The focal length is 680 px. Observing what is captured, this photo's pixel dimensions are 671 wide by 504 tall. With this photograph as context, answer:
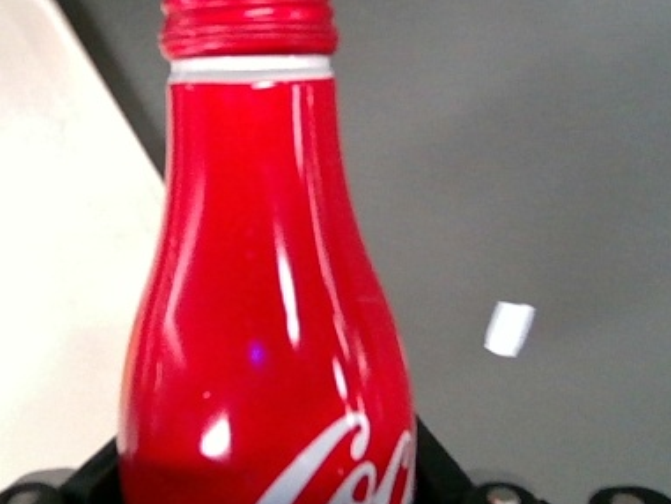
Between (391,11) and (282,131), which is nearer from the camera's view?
(282,131)

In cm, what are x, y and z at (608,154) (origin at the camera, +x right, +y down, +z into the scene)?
(13.4, -4.9, 33.4)

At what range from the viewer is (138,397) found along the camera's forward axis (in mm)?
108

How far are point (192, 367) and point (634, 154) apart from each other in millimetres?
295

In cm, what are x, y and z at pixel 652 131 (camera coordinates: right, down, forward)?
(15.6, -6.0, 33.2)

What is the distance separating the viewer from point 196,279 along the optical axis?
0.10 metres

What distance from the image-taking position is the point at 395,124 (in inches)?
12.68

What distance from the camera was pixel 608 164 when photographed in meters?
0.34

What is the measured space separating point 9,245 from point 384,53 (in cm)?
20.4

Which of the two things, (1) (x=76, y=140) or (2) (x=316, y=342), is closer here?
(2) (x=316, y=342)

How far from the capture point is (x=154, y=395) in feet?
0.35

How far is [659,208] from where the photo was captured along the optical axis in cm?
34.5

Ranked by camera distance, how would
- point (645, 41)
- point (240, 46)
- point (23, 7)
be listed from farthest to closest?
point (645, 41) > point (23, 7) > point (240, 46)

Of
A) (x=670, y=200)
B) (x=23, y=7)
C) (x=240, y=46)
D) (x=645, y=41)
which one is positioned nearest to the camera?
(x=240, y=46)

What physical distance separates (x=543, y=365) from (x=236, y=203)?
304mm

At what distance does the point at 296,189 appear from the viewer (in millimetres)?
102

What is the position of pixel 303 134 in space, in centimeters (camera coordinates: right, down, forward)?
(-0.5, -1.8, 10.2)

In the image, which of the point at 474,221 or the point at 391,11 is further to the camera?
the point at 474,221

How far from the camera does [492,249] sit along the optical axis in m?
0.35

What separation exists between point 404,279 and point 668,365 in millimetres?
154

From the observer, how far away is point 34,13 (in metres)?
0.29

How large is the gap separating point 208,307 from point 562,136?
0.887 ft

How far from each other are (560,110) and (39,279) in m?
0.27
